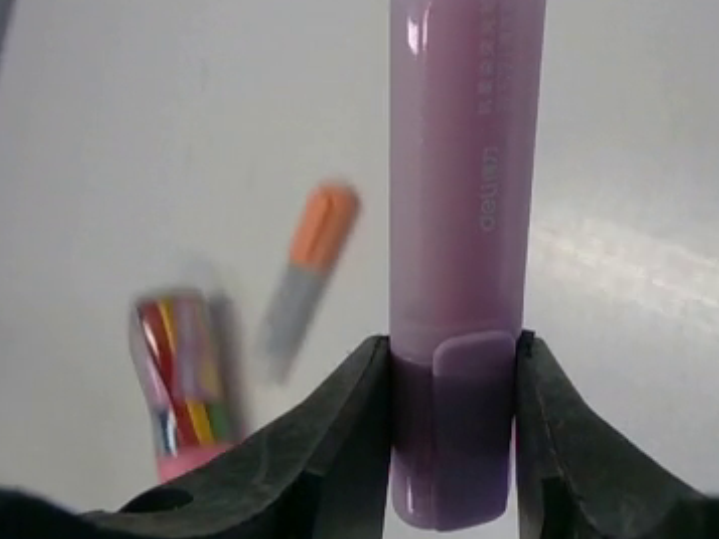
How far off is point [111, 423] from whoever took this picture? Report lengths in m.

0.562 metres

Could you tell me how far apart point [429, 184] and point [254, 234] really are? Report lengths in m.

0.373 metres

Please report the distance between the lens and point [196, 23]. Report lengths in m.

0.540 metres

